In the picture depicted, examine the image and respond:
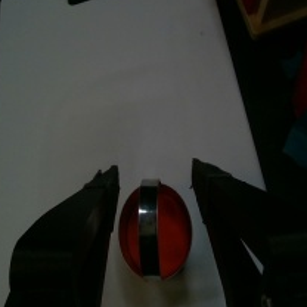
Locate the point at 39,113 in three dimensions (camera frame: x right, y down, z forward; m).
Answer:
(-0.123, -0.033, 0.242)

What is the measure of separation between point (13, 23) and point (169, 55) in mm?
202

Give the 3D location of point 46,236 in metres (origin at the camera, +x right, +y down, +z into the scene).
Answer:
(-0.035, 0.021, 0.075)

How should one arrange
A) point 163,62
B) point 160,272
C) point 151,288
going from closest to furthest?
point 160,272 < point 151,288 < point 163,62

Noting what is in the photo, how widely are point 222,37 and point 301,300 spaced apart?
216mm

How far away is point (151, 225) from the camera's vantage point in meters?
0.140

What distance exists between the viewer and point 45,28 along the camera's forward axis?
272 millimetres

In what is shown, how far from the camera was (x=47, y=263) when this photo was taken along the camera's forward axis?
0.069m

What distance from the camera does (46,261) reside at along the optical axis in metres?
0.069

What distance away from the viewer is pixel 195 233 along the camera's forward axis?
0.198m

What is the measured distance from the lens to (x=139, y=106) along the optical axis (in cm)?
23.2

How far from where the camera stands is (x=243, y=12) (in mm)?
247

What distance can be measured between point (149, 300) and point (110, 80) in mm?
163

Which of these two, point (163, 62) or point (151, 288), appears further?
point (163, 62)

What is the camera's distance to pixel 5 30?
278mm

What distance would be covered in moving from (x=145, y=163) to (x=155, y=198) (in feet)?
0.241

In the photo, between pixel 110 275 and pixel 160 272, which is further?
pixel 110 275
